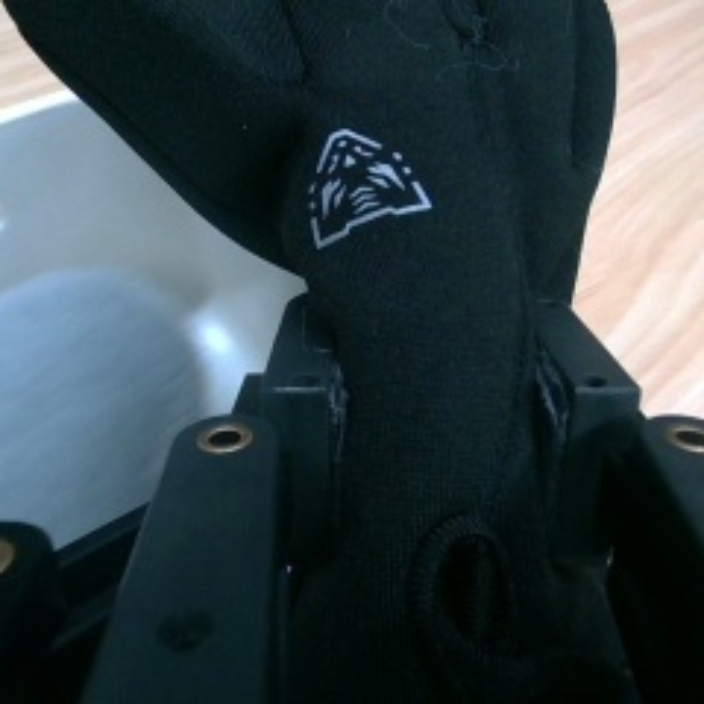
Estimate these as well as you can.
With respect to the small white triangular logo located at (368, 186), what is the relative position of the glove located at (418, 294) along the camera's left/right, up/down and forward/back axes?
7 mm to the right, 17 mm down, 5 mm back
Does the small white triangular logo located at (368, 186) span less than 40 mm in width? True or false?
true
